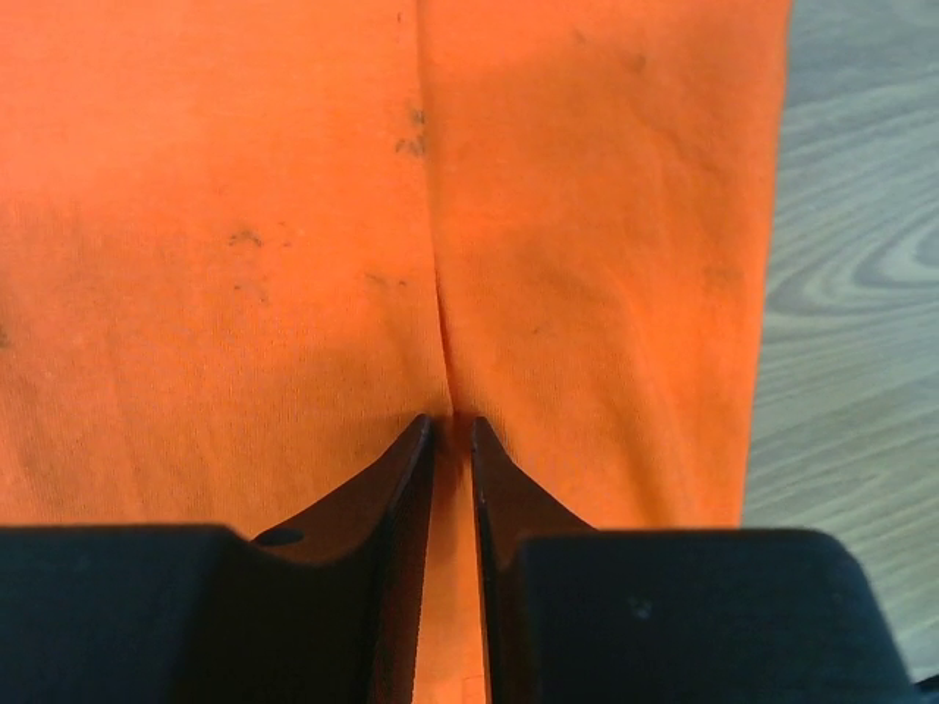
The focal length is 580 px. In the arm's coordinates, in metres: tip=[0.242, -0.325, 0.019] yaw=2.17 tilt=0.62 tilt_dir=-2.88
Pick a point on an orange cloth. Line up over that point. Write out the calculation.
Orange cloth: at (301, 226)
Going straight down, the gripper lands at: (445, 424)
Gap right in the picture ≈ -0.032 m
Gap up in the picture ≈ 0.052 m
Picture right, in the arm's axes = (cos(yaw), sin(yaw)) = (cos(2.17), sin(2.17)) = (-0.564, 0.826)
Picture up, in the arm's axes = (-sin(yaw), cos(yaw)) = (-0.826, -0.564)
Move = gap right * picture right + gap up * picture up = -0.032 * (-0.564, 0.826) + 0.052 * (-0.826, -0.564) = (-0.025, -0.056) m
Goal = tip + move = (0.242, -0.325) + (-0.025, -0.056) = (0.217, -0.381) m
Length of the move = sqrt((-0.025)^2 + (-0.056)^2) = 0.061 m
Already lined up (within 0.02 m)? 0.061 >= 0.02, so no
